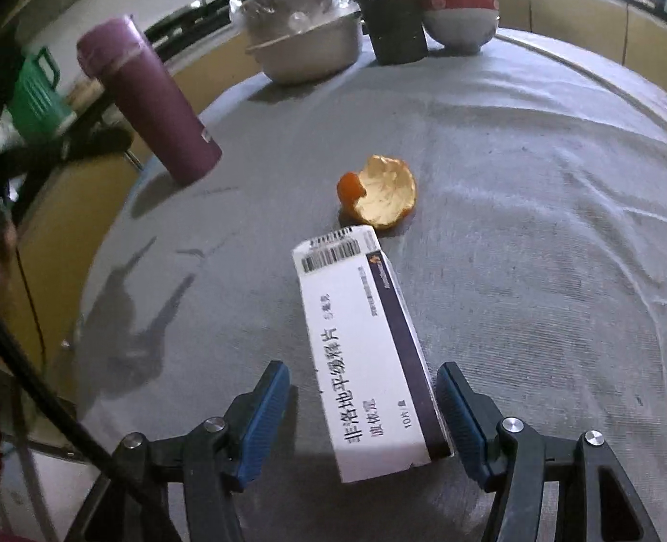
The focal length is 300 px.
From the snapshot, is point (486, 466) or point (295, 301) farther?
point (295, 301)

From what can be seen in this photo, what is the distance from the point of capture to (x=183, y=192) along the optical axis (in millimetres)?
291

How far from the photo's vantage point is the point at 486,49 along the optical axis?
0.956 feet

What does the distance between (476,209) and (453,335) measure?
3.07 inches

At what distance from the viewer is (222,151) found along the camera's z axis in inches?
12.25

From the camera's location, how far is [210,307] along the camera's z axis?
0.184m

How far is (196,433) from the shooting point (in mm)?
70

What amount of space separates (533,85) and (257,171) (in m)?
0.298

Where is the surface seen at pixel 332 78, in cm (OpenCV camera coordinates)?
(-0.8, -25.6, 33.7)

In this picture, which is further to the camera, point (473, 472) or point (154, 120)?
point (154, 120)

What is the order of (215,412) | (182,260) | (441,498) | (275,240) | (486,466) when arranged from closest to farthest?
1. (486,466)
2. (441,498)
3. (215,412)
4. (275,240)
5. (182,260)

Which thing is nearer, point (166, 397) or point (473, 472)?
point (473, 472)

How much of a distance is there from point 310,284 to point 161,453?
3.99 inches

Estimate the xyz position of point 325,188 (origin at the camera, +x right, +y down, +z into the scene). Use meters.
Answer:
(-0.006, -0.059, 0.208)

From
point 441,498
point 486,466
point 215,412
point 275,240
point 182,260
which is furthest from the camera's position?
point 182,260

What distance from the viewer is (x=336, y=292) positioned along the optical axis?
5.43 inches

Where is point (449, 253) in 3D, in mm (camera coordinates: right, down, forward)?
(60, -9, 148)

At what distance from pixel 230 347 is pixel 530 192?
8.05 inches

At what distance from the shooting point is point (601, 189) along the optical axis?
0.133m

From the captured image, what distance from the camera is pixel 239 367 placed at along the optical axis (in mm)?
153

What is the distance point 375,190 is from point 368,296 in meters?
0.064

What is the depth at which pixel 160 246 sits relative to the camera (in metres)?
0.249

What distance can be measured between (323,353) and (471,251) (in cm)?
9.1
